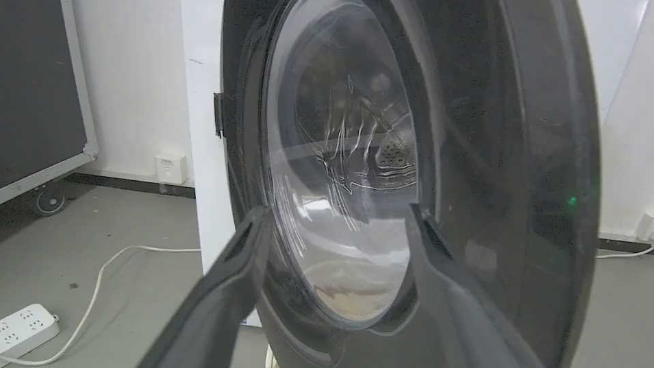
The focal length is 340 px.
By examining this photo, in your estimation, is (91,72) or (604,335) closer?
(604,335)

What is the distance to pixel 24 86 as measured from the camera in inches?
35.54

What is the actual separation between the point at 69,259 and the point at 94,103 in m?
0.536

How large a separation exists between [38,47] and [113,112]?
0.271 m

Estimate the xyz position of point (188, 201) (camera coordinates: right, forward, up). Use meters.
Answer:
(-0.499, 1.223, -0.067)

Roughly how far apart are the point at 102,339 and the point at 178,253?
0.973 ft

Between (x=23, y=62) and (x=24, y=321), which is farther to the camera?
(x=23, y=62)

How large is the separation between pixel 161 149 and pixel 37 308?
0.615 metres

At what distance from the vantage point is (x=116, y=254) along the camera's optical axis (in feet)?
3.070

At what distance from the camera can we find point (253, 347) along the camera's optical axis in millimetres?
675

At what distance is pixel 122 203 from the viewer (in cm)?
119.3

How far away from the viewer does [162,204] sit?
1.198 m

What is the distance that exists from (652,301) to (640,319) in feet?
0.394

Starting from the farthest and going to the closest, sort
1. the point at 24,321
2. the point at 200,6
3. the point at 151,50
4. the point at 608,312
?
the point at 151,50 → the point at 608,312 → the point at 24,321 → the point at 200,6

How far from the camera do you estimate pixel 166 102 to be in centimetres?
111.1

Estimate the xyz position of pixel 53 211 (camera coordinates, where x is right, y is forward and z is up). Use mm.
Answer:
(-885, 1093, -89)

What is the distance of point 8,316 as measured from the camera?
0.679 metres

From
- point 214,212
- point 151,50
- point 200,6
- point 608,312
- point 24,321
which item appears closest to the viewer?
point 200,6

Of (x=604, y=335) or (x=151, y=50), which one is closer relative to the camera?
(x=604, y=335)

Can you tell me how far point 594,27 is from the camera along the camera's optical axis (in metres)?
0.397

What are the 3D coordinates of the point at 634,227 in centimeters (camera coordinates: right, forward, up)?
(104.5, 104.1, -14.8)

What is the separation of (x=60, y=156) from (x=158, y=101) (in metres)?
0.334

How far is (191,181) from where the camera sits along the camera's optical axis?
1206mm
